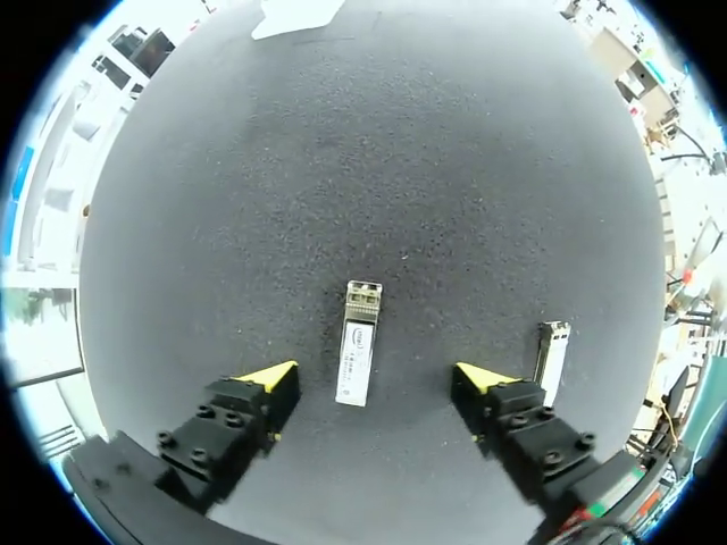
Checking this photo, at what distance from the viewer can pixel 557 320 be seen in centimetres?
10.1

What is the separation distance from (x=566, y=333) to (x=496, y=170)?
9.3 cm

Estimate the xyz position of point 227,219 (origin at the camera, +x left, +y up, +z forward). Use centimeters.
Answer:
(7.9, 3.1, 10.8)

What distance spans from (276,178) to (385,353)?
0.333 feet

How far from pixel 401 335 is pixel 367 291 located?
26 millimetres

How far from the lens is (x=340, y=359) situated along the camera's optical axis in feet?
0.338

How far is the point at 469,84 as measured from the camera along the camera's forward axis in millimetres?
109

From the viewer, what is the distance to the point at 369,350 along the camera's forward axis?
3.79 inches

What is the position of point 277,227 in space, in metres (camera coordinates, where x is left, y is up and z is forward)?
(0.047, 0.024, 0.107)

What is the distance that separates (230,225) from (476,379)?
0.454 feet

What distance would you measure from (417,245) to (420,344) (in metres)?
0.044

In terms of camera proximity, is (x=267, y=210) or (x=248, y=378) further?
(x=267, y=210)

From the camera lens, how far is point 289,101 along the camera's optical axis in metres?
0.111

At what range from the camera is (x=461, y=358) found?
4.00 inches

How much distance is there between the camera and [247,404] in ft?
0.210

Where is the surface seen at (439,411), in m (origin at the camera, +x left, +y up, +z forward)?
(-0.031, -0.065, 0.100)

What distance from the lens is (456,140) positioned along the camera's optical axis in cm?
10.7

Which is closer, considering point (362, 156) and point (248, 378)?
point (248, 378)

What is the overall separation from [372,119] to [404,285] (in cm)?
9.0

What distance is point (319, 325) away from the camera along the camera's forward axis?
10.4 cm

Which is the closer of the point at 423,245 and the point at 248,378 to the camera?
the point at 248,378
